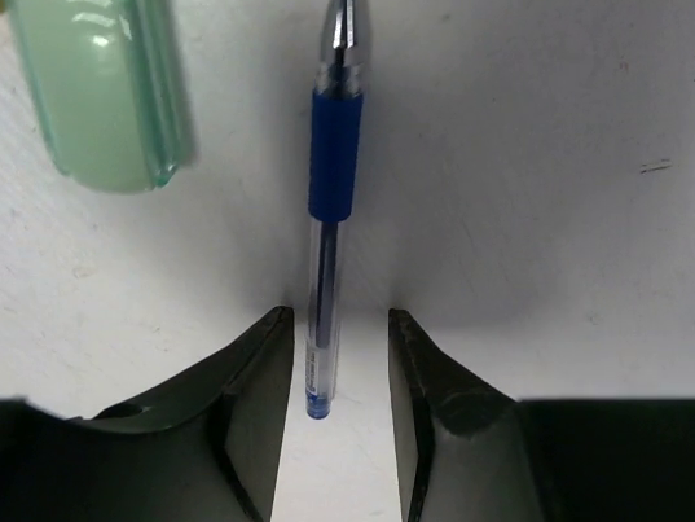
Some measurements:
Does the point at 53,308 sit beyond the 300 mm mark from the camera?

no

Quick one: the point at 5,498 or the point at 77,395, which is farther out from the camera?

the point at 77,395

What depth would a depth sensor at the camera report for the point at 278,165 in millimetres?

119 mm

